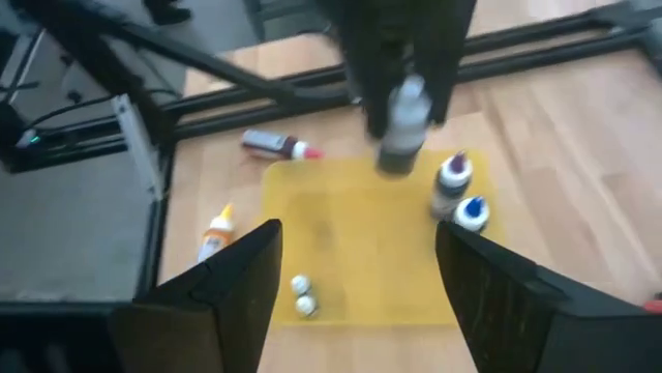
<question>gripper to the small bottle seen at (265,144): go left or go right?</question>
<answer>left</answer>
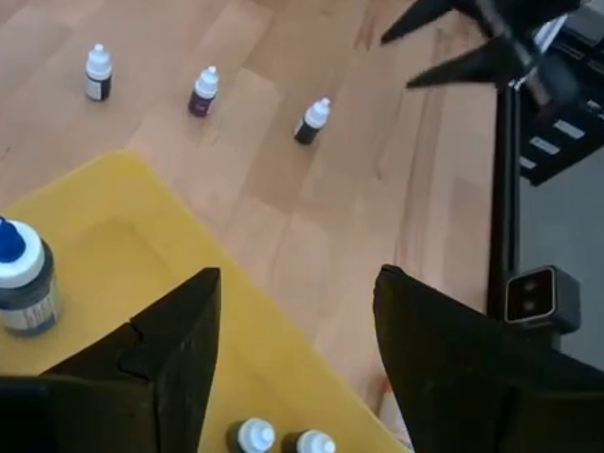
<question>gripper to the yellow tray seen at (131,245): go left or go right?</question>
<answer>left</answer>
